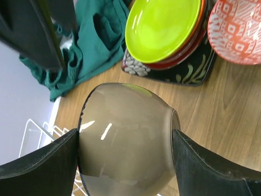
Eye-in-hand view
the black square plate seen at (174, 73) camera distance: 334 mm
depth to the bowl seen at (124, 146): 128 mm
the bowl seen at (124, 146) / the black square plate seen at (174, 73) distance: 232 mm
